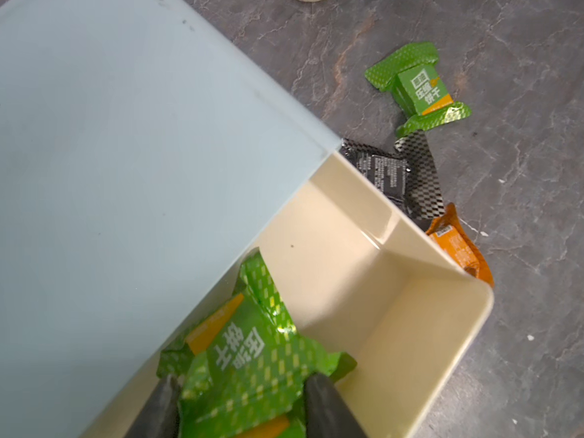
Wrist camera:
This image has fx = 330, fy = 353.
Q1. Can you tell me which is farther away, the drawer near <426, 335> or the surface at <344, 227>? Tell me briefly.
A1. The surface at <344, 227> is deeper.

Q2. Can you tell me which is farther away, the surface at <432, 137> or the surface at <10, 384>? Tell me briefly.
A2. The surface at <432, 137> is deeper.

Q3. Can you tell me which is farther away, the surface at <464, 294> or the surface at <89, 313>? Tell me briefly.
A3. The surface at <464, 294> is deeper.

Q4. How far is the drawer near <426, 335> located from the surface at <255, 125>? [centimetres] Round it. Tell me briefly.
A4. 10 cm

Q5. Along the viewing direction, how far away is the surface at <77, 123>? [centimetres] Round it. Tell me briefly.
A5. That's 11 cm.

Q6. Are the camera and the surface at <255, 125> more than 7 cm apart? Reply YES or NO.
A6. YES

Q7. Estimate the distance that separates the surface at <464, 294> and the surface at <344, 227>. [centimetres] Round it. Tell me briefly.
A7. 5 cm or so.

